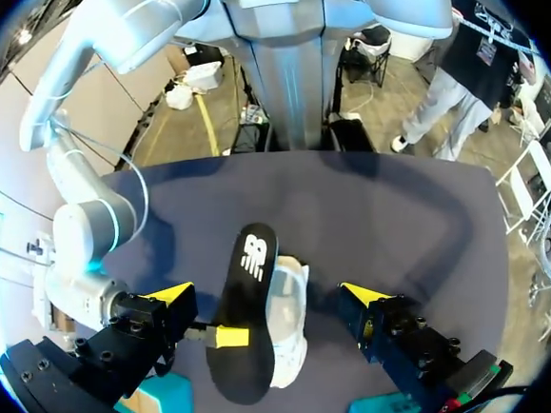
**Can you tell how far pixel <315, 216> is from the camera? Answer in m. No need to be exact.**
0.46 m.

**Pixel <417, 95> nearer to the lens than pixel <223, 161>?**
No.

**What's the depth to pixel <302, 61>? Answer in m. No need to be exact.**
0.52 m.

**Compared to pixel <375, 98>, how much farther from the lens is pixel <167, 90>? Answer in m. No need to be exact.**
0.41 m.

**Estimate the distance that separates pixel <223, 161> and pixel <114, 225>. Answer in m. No need to be exact.**
0.36 m.

**So how far is pixel <375, 98> from pixel <167, 90>? Answer in m. No need to be exact.**
2.41 m.

